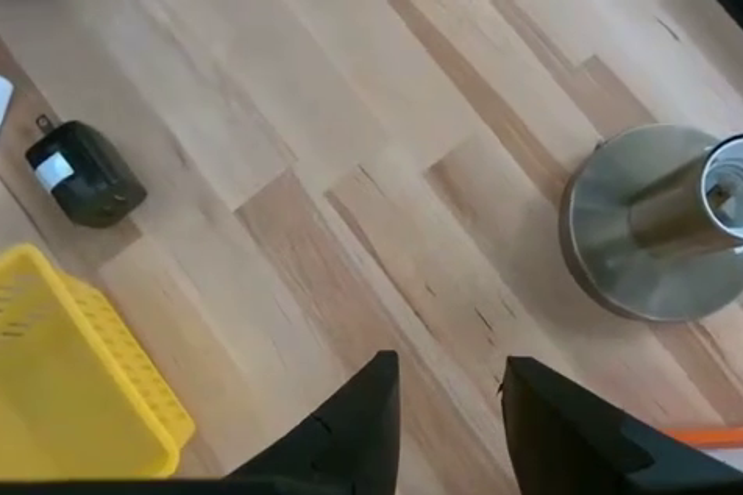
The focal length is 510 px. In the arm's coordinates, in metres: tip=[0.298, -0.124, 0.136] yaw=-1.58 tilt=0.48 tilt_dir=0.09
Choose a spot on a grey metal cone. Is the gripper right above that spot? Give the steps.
Grey metal cone: at (681, 219)
Where the gripper would land: (443, 354)
Error right in the picture ≈ 0.096 m
Error up in the picture ≈ 0.057 m
Picture right, in the arm's axes = (cos(yaw), sin(yaw)) = (cos(-1.58), sin(-1.58)) = (-0.009, -1.000)
Picture up, in the arm's axes = (-sin(yaw), cos(yaw)) = (1.000, -0.009)
Move = error right · picture right + error up · picture up = 0.096 · (-0.009, -1.000) + 0.057 · (1.000, -0.009) = (0.056, -0.097) m
Target = tip + move = (0.298, -0.124) + (0.056, -0.097) = (0.354, -0.221) m
Distance to move = √(0.056² + (-0.097)²) = 0.112 m
Lined up (within 0.02 m)? 0.112 ≥ 0.02, so no
